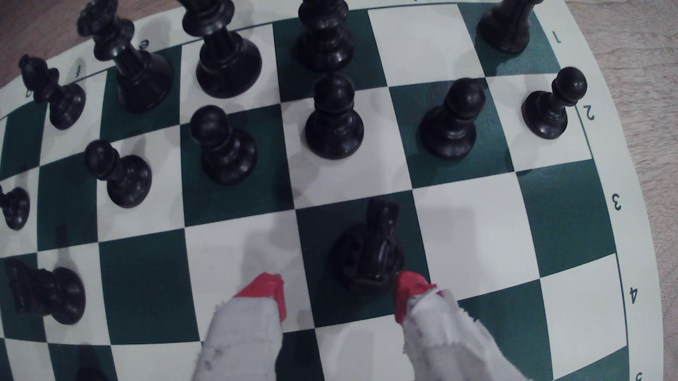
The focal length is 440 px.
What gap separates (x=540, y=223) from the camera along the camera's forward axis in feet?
0.453

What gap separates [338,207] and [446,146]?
0.040 metres

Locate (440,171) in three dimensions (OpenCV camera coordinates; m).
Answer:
(0.028, -0.009, 0.142)

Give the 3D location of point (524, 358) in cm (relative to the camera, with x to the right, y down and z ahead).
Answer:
(5.6, 5.3, 12.6)

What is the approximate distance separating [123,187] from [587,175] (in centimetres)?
16.7

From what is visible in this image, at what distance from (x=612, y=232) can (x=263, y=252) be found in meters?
0.126

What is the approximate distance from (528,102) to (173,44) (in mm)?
141

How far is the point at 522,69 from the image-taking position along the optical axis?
15.4 cm

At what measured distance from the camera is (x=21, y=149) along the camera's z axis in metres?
0.140

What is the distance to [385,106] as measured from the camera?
14.7cm

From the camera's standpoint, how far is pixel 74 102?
14.0 centimetres

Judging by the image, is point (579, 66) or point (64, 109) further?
point (579, 66)

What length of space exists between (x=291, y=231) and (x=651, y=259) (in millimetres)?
141

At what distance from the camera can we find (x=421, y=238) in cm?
13.6

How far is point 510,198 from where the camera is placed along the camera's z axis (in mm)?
140

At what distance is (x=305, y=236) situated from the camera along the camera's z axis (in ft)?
0.443

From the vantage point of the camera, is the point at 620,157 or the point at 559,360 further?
the point at 620,157

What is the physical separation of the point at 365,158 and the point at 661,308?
13.9 cm

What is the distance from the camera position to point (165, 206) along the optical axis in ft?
0.446

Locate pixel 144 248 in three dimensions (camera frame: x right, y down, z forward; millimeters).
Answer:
(-72, 17, 132)
